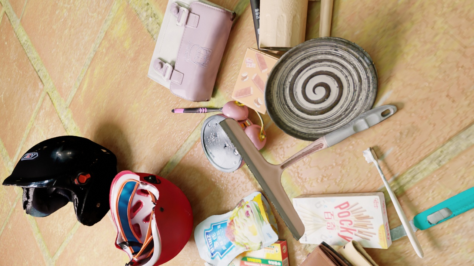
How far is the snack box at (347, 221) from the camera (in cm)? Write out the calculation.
Edge pixels: (299, 217), (387, 214)
Real span ≈ 15.1 cm
Span in the image = √((387 - 299)² + (217 - 214)²) = 88 px
Focal length ≈ 340 px
Distance = focal length × real span / span in the image = 340 × 15.1 / 88 = 58.3 cm
